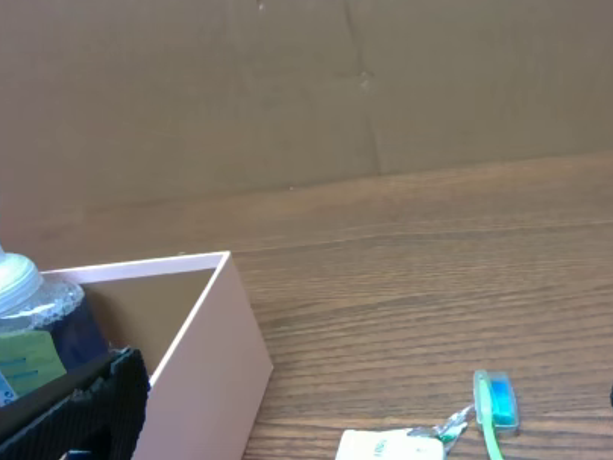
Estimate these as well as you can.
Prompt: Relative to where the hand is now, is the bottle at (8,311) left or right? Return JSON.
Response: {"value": "left"}

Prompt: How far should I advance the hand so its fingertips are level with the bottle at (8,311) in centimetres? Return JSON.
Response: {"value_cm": 16.4}

